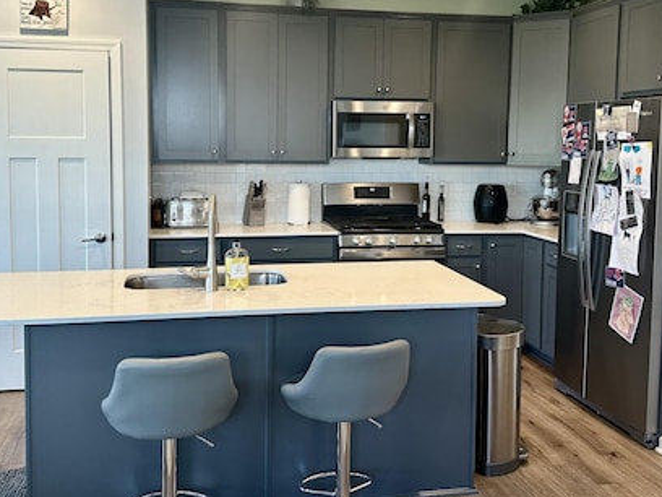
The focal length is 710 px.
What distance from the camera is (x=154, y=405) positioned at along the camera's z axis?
2250mm

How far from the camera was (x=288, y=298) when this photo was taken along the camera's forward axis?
2716 millimetres

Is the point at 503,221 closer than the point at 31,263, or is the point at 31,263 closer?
the point at 31,263

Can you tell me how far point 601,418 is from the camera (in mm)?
3916

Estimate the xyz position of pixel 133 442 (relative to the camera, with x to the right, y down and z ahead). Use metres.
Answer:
(-0.74, 0.72, 2.71)

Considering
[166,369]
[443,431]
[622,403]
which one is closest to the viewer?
[166,369]

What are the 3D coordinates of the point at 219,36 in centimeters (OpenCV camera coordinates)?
(-75, -143, 466)

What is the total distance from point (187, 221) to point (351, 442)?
2405mm

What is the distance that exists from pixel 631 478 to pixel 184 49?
11.7 feet

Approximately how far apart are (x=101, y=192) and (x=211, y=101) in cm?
103

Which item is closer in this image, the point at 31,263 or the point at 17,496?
the point at 17,496

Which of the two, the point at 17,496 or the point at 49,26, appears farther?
the point at 49,26

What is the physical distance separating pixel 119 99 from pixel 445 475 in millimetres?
2705

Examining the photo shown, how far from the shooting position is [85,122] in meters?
4.07

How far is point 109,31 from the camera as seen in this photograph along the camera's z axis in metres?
4.02

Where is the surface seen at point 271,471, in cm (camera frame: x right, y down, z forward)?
(-23, 87, 286)

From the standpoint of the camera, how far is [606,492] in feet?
10.2

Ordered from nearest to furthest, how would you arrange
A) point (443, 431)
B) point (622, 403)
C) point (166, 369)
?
1. point (166, 369)
2. point (443, 431)
3. point (622, 403)

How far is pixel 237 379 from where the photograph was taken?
9.01 ft

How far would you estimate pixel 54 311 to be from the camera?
2.48m

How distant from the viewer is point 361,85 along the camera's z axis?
194 inches

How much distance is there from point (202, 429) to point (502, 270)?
3.07 metres

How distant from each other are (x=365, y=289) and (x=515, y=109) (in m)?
2.79
